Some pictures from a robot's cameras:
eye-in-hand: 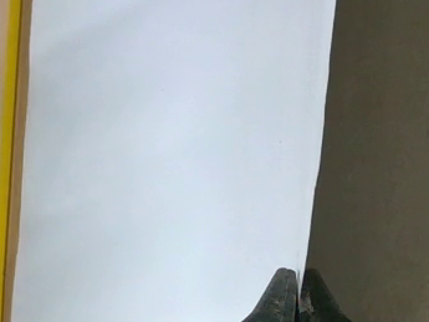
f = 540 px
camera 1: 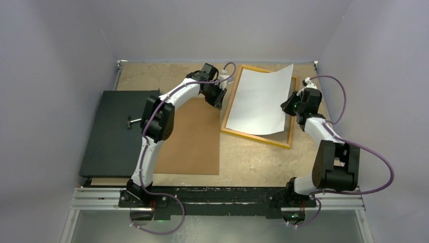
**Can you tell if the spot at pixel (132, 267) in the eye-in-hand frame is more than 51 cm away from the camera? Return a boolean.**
false

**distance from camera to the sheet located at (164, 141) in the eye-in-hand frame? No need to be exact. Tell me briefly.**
Around 29 cm.

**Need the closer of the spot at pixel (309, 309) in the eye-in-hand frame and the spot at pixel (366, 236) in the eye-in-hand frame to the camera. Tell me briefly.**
The spot at pixel (309, 309) in the eye-in-hand frame, I think.

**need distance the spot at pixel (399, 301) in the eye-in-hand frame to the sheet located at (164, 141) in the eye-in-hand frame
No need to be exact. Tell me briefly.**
About 14 cm.

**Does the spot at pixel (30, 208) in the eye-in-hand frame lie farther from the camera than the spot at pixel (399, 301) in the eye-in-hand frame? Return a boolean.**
true

